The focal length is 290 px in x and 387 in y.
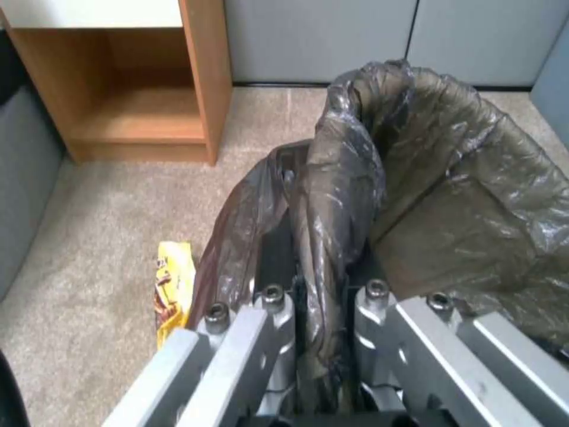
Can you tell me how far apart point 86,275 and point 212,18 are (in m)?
0.54

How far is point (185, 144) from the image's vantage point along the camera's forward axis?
0.80 m

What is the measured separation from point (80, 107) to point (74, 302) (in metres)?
0.45

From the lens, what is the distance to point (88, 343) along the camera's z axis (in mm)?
544

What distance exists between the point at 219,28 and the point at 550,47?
0.96m

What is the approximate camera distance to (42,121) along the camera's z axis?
0.71 m

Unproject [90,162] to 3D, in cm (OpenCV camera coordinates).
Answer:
(-54.2, -11.6, 81.6)

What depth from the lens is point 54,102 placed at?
72.7cm

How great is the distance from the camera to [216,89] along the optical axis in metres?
0.79

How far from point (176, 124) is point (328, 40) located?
495 mm

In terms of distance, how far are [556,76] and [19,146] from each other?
4.503 feet

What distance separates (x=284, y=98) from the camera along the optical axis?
0.97m

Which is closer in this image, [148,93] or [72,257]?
[72,257]

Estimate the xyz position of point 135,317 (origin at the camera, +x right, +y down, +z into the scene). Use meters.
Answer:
(-0.293, 0.149, 0.575)

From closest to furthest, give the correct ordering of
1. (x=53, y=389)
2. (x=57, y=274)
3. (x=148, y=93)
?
(x=53, y=389) → (x=57, y=274) → (x=148, y=93)

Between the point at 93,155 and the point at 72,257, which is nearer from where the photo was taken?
the point at 72,257

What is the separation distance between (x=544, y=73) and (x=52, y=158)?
1.38 metres

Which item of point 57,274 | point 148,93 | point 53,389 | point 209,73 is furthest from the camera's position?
point 148,93

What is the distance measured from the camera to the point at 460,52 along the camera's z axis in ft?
2.91

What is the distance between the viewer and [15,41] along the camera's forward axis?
2.040ft

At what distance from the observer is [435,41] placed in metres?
0.88

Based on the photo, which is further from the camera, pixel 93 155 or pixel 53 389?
pixel 93 155

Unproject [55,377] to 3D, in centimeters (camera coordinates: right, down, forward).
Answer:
(-40.2, 21.1, 51.0)
